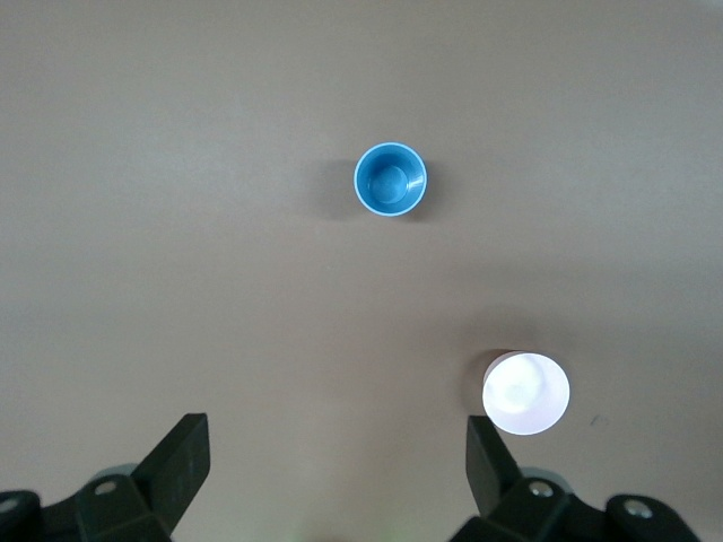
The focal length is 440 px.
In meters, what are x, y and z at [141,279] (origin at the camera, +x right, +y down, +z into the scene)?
(-0.325, 0.005, 0.635)

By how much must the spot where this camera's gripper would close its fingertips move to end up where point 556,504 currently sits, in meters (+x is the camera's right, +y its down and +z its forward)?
(0.054, -0.010, -0.066)

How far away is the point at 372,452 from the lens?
663 millimetres

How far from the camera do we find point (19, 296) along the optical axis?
2.110 ft

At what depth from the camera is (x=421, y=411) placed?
652 mm

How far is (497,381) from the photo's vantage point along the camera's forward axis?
0.632 m

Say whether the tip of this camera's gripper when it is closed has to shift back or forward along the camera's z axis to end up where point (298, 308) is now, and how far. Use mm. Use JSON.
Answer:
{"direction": "forward", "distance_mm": 471}

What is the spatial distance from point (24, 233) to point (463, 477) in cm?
74.5

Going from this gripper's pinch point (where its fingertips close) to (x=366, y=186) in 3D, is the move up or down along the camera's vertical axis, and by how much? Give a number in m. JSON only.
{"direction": "up", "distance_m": 0.179}

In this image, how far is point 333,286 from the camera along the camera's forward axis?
2.063 ft

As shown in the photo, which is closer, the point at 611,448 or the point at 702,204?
the point at 702,204

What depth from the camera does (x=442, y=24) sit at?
57.5 centimetres

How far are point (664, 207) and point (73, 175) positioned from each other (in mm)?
830

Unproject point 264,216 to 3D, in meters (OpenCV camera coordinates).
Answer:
(-0.141, -0.084, 0.617)

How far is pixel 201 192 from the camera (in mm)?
615

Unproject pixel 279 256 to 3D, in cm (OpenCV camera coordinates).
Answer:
(-12.2, -2.7, 62.5)

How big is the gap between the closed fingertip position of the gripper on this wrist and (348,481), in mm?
567

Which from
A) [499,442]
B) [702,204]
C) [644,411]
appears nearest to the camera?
[499,442]

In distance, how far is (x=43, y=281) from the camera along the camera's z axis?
0.639 metres

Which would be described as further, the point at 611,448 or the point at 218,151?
the point at 611,448

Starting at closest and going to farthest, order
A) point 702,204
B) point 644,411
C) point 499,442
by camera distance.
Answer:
point 499,442, point 702,204, point 644,411

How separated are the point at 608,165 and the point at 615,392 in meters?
0.328

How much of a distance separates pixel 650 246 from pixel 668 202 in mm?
64

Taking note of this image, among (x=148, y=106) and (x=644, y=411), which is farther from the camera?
(x=644, y=411)

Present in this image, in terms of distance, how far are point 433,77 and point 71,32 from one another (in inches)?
19.42

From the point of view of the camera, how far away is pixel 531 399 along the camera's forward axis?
2.085 ft

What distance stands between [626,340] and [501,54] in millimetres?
438
